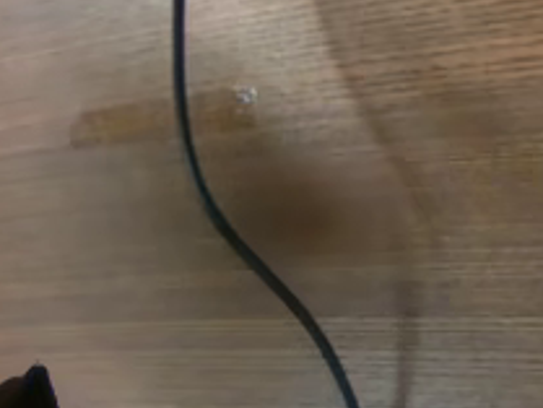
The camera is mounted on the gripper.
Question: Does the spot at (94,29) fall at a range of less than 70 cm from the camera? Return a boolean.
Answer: True

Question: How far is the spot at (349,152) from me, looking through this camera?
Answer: The image puts the spot at (349,152) at a depth of 30.4 cm.

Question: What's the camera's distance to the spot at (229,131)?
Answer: The spot at (229,131) sits 32.6 cm from the camera.

